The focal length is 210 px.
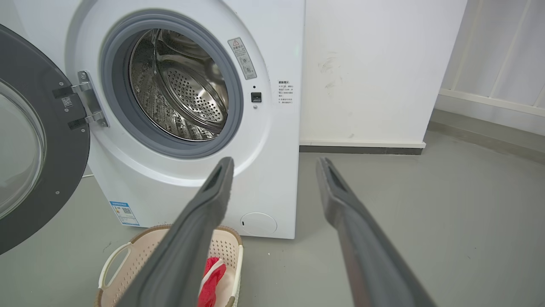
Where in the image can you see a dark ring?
(38,141)

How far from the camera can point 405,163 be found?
40.91 inches

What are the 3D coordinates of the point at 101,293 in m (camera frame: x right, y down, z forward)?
(-0.354, 0.297, 0.427)

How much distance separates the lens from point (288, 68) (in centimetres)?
40.8

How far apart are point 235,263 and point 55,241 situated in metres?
0.690

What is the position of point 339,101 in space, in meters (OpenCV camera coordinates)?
(0.331, -0.244, 1.015)

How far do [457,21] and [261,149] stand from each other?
0.949 meters

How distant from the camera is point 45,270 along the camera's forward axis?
628 mm

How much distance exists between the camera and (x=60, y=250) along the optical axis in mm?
690

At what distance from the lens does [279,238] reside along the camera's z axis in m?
0.707

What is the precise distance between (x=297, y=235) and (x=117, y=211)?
606mm

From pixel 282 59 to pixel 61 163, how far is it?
0.534 metres

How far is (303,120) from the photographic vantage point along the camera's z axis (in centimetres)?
108.8

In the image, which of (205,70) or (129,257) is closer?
(129,257)

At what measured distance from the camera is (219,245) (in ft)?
1.946

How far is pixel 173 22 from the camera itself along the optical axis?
40.4 centimetres

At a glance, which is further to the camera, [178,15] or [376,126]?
[376,126]

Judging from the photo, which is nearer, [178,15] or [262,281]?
[178,15]
